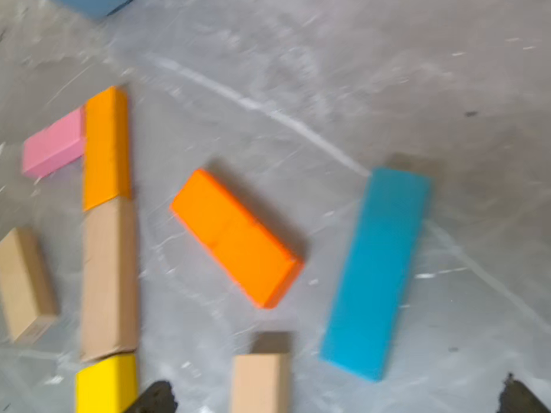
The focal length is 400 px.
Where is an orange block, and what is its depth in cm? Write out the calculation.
Position in the image: (242, 244)
Opposite edges: (216, 258), (254, 218)
Apparent size = √((254 − 216)² + (258 − 218)²) = 55 px
Actual size ≈ 3.0 cm
Depth = focal length × actual size ÷ apparent size = 400 × 3.0 ÷ 55 = 21.8 cm
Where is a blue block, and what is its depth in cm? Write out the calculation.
Position in the image: (360, 325)
Opposite edges: (346, 264), (406, 280)
Apparent size = √((406 − 346)² + (280 − 264)²) = 62 px
Actual size ≈ 2.9 cm
Depth = focal length × actual size ÷ apparent size = 400 × 2.9 ÷ 62 = 18.7 cm
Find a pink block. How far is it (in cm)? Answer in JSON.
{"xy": [53, 148], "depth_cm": 30.0}
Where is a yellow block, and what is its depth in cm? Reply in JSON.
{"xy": [109, 379], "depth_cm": 21.7}
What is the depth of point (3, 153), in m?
0.348
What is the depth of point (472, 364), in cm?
17.3
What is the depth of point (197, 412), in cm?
21.1
